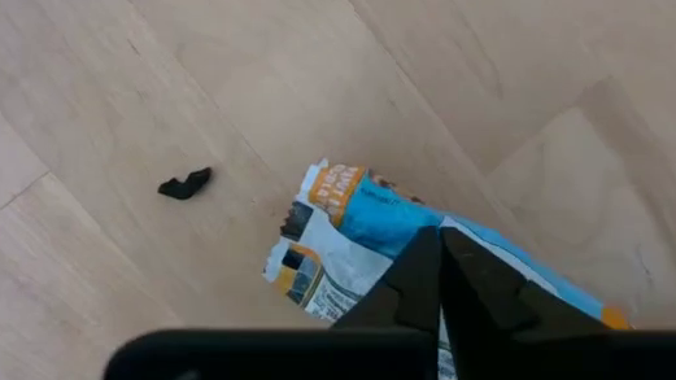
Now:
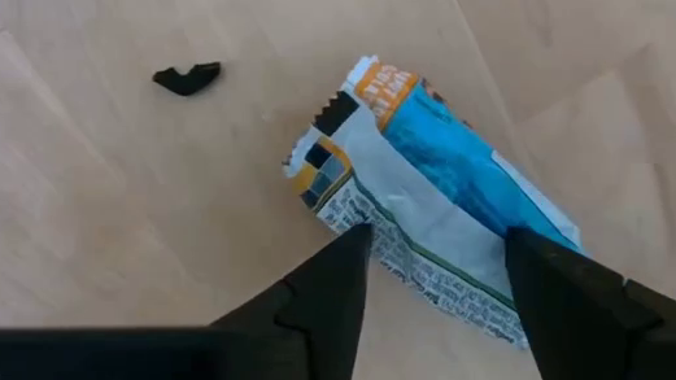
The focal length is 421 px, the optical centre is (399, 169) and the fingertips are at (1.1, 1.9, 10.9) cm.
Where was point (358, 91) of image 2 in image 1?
[312, 197]
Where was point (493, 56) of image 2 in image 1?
[449, 117]
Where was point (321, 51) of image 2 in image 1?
[291, 142]
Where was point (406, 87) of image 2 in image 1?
[353, 182]
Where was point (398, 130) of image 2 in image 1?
[352, 223]
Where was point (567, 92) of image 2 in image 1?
[530, 135]
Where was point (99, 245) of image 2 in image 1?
[135, 335]
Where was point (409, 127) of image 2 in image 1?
[360, 219]
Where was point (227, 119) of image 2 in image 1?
[223, 213]
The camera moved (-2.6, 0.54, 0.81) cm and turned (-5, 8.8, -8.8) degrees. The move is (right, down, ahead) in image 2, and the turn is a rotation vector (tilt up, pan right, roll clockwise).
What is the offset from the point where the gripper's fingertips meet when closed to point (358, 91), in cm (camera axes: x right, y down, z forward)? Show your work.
Same point in image 1: (312, 197)
Lens distortion: small
With the camera's turn undone = (312, 197) rotated by (5, -8.8, 8.8) degrees = (241, 141)
Parallax in x = 241 - 358 = -117 px
Pixels from centre = 241 - 399 = -158 px
Depth = (focal length * move right - pixels from centre * move ahead) / parallax = (421 * (-2.6) - (-158) * 0.81) / (-117) = (-1094.6 - (-127.98)) / (-117) = -966.62 / (-117) = 8.3 cm
Right of the camera = (x - centre x) * depth / focal length = (358 - 399) * 8.3 / 421 = -0.8 cm
Down from the camera = (y - centre y) * depth / focal length = (91 - 169) * 8.3 / 421 = -1.5 cm
Offset = (right, down, depth) - fingertips = (-0.8, -1.5, 8.3) - (1.1, 1.9, 10.9) = (-1.9, -3.4, -2.6) cm
Between the fingers? no
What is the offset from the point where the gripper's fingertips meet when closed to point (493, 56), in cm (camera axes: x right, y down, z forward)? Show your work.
Same point in image 1: (449, 117)
Lens distortion: small
With the camera's turn undone = (449, 117) rotated by (5, -8.8, 8.8) degrees = (395, 83)
Parallax in x = 395 - 493 = -98 px
Pixels from centre = 395 - 399 = -4 px
Depth = (focal length * move right - pixels from centre * move ahead) / parallax = (421 * (-2.6) - (-4) * 0.81) / (-98) = (-1094.6 - (-3.24)) / (-98) = -1091.36 / (-98) = 11.1 cm
Right of the camera = (x - centre x) * depth / focal length = (493 - 399) * 11.1 / 421 = 2.5 cm
Down from the camera = (y - centre y) * depth / focal length = (56 - 169) * 11.1 / 421 = -3.0 cm
Offset = (right, down, depth) - fingertips = (2.5, -3.0, 11.1) - (1.1, 1.9, 10.9) = (1.4, -4.9, 0.2) cm
Between the fingers? no
